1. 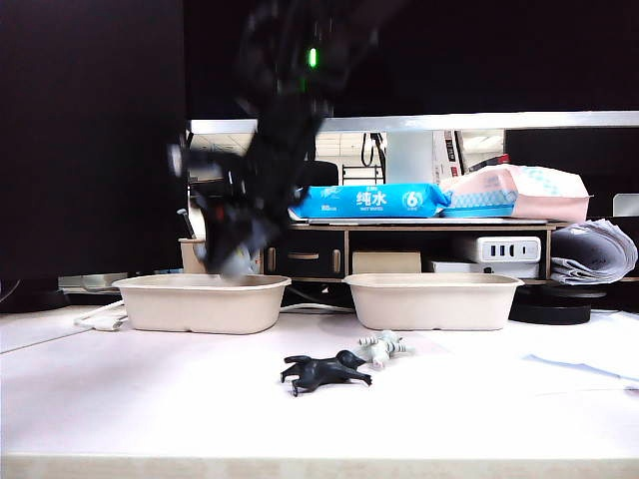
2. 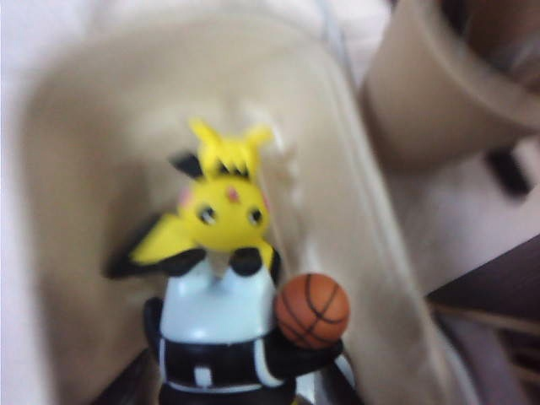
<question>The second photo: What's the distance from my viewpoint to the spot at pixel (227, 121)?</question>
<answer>17.5 cm.</answer>
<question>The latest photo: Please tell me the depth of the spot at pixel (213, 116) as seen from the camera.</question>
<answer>17.5 cm.</answer>
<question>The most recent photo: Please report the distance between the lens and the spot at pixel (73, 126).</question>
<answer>14.5 cm.</answer>
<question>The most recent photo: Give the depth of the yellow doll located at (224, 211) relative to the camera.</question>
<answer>14.2 cm.</answer>
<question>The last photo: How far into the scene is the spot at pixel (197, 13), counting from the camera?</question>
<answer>13.8 cm.</answer>
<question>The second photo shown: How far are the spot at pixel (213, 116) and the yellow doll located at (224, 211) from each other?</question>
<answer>5.4 cm.</answer>
